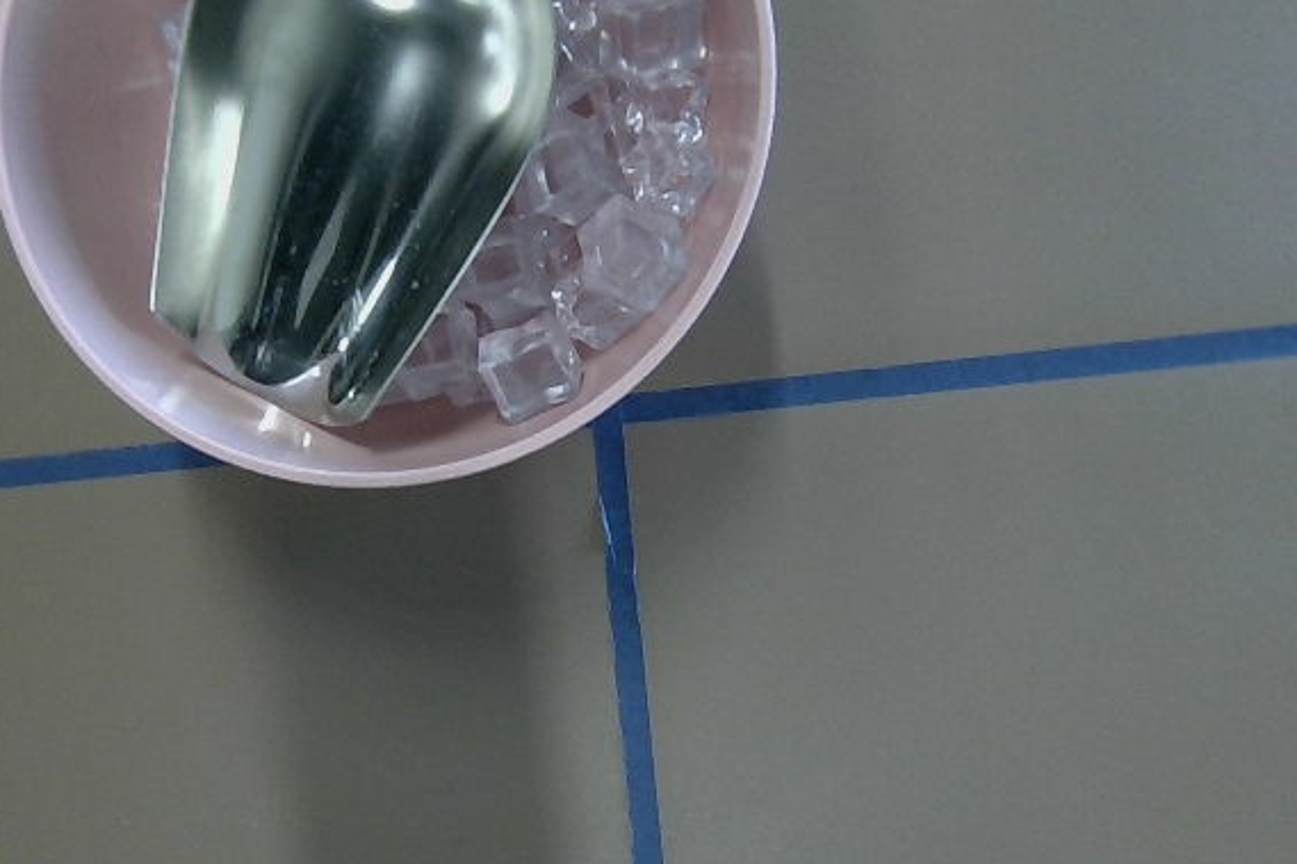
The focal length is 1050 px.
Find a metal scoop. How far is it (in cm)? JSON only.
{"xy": [368, 71], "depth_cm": 27.2}
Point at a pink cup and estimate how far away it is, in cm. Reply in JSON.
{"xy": [78, 83], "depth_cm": 29.6}
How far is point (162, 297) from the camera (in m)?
0.29
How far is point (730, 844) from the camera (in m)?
0.35
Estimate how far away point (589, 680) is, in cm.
35.5
